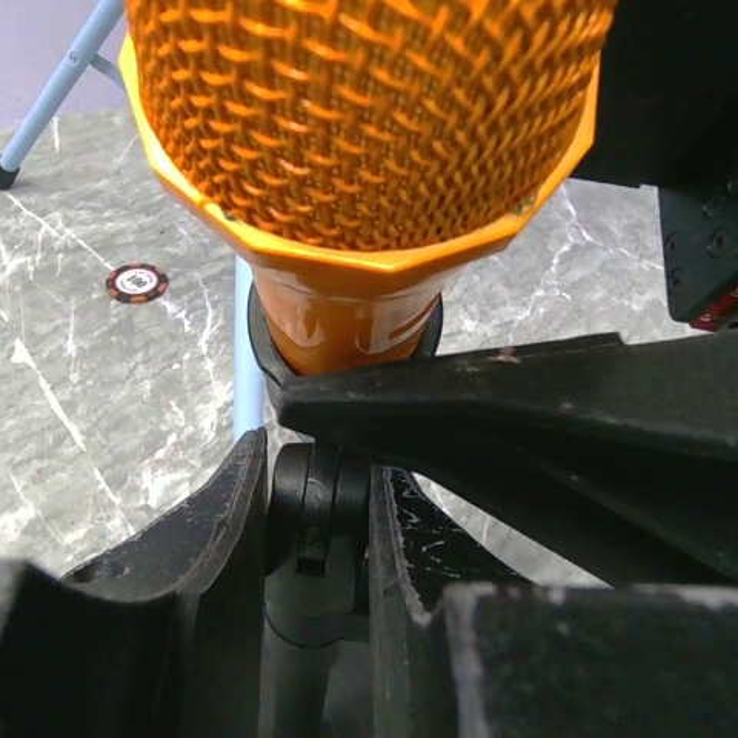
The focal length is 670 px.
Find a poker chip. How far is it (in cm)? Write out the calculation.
Pixel: (137, 283)
Edges: (107, 288), (166, 279)
Size in pixels = sqrt((166 - 107)^2 + (288 - 279)^2) = 60 px
Real size ≈ 3.9 cm
Distance from the camera = focal length * real size / size in pixels = 670 * 3.9 / 60 = 43.5 cm
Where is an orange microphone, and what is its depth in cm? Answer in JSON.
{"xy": [368, 126], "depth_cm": 6.2}
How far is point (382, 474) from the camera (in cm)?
11.7
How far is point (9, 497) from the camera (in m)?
0.324
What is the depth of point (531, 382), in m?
0.089
